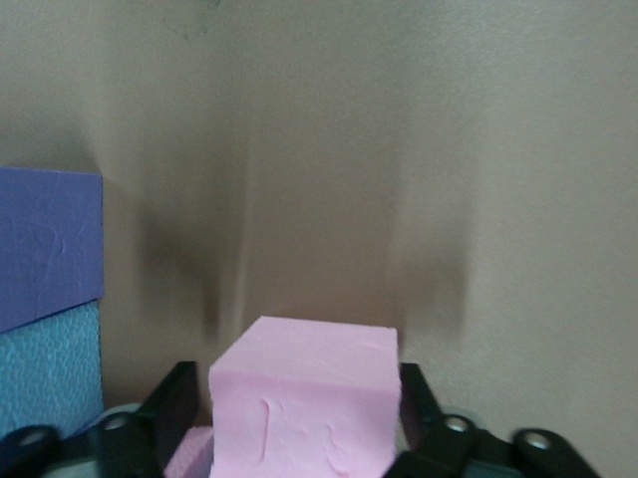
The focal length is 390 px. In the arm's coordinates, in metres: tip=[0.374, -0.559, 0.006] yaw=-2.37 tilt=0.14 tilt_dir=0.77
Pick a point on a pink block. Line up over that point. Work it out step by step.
Pink block: at (306, 398)
Going straight down, the gripper lands at: (297, 389)
Offset right in the picture ≈ 0.012 m
Offset up in the picture ≈ 0.019 m, ignoring height (the point only appears below the landing spot because of the viewpoint)
Picture right, in the arm's axes = (cos(yaw), sin(yaw)) = (cos(-2.37), sin(-2.37)) = (-0.717, -0.697)
Picture up, in the arm's axes = (-sin(yaw), cos(yaw)) = (0.697, -0.717)
Move = offset right * picture right + offset up * picture up = 0.012 * (-0.717, -0.697) + 0.019 * (0.697, -0.717) = (0.005, -0.022) m
Target = tip + move = (0.374, -0.559) + (0.005, -0.022) = (0.379, -0.581) m
Distance to move = sqrt(0.005^2 + (-0.022)^2) = 0.023 m
Lined up already (within 0.02 m)? 0.023 >= 0.02, so no
